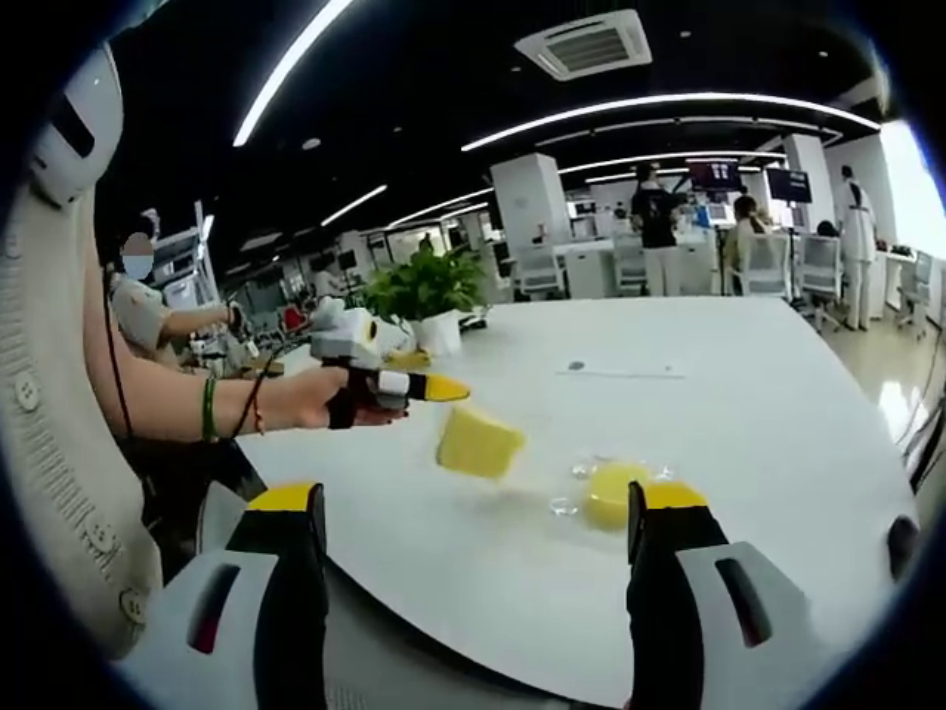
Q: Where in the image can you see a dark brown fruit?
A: I can't see the dark brown fruit here.
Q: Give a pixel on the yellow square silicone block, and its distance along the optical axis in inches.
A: x=478, y=441, 13 in
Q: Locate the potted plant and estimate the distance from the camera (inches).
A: x=429, y=289, 34 in
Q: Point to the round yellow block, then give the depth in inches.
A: x=606, y=493, 12 in
